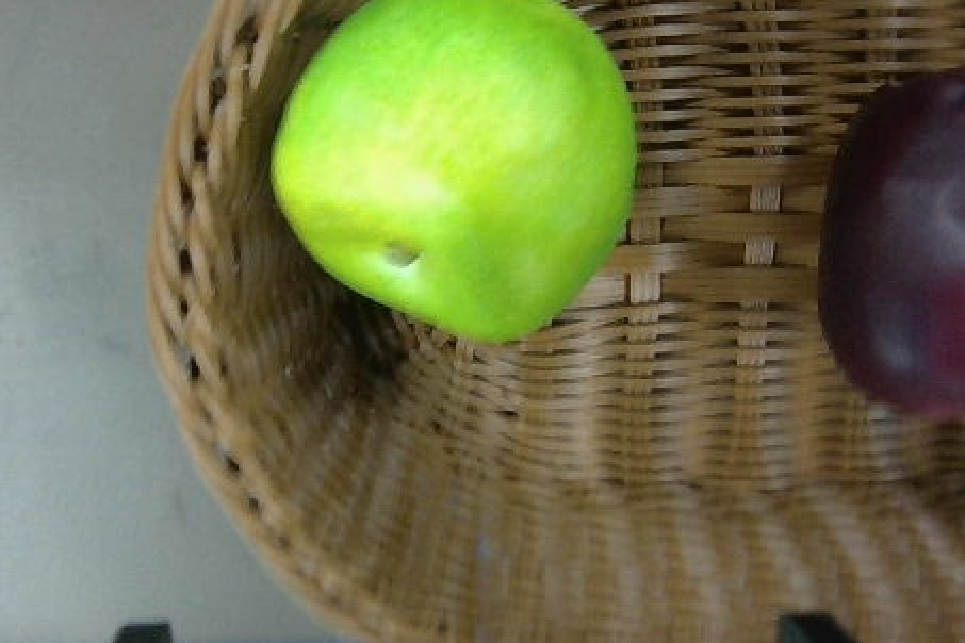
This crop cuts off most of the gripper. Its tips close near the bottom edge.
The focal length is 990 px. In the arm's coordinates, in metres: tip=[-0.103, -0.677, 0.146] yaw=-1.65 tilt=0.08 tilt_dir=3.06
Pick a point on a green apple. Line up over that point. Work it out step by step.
Green apple: at (456, 143)
Where the gripper would land: (437, 388)
Offset right in the image ≈ 0.002 m
Offset up in the image ≈ 0.075 m
Image right, in the arm's axes = (cos(yaw), sin(yaw)) = (cos(-1.65), sin(-1.65)) = (-0.079, -0.997)
Image up, in the arm's axes = (-sin(yaw), cos(yaw)) = (0.997, -0.079)
Move = offset right × image right + offset up × image up = 0.002 × (-0.079, -0.997) + 0.075 × (0.997, -0.079) = (0.075, -0.008) m
Target = tip + move = (-0.103, -0.677) + (0.075, -0.008) = (-0.028, -0.685) m
Length of the move = √(0.075² + (-0.008)²) = 0.075 m
Lined up already (within 0.02 m)? 0.075 ≥ 0.02, so no
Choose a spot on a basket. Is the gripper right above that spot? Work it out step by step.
Basket: at (578, 514)
Where the gripper would land: (437, 388)
Offset right in the image ≈ 0.041 m
Offset up in the image ≈ -0.039 m
Image right, in the arm's axes = (cos(yaw), sin(yaw)) = (cos(-1.65), sin(-1.65)) = (-0.079, -0.997)
Image up, in the arm's axes = (-sin(yaw), cos(yaw)) = (0.997, -0.079)
Move = offset right × image right + offset up × image up = 0.041 × (-0.079, -0.997) + (-0.039) × (0.997, -0.079) = (-0.042, -0.038) m
Target = tip + move = (-0.103, -0.677) + (-0.042, -0.038) = (-0.145, -0.715) m
Length of the move = √((-0.042)² + (-0.038)²) = 0.057 m
Lined up (within 0.02 m)? 0.057 ≥ 0.02, so no
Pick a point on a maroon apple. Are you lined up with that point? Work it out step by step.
Maroon apple: at (949, 211)
Where the gripper would land: (437, 388)
Offset right in the image ≈ 0.115 m
Offset up in the image ≈ 0.057 m
Image right, in the arm's axes = (cos(yaw), sin(yaw)) = (cos(-1.65), sin(-1.65)) = (-0.079, -0.997)
Image up, in the arm's axes = (-sin(yaw), cos(yaw)) = (0.997, -0.079)
Move = offset right × image right + offset up × image up = 0.115 × (-0.079, -0.997) + 0.057 × (0.997, -0.079) = (0.048, -0.119) m
Target = tip + move = (-0.103, -0.677) + (0.048, -0.119) = (-0.055, -0.796) m
Length of the move = √(0.048² + (-0.119)²) = 0.128 m
Lined up (within 0.02 m)? 0.128 ≥ 0.02, so no
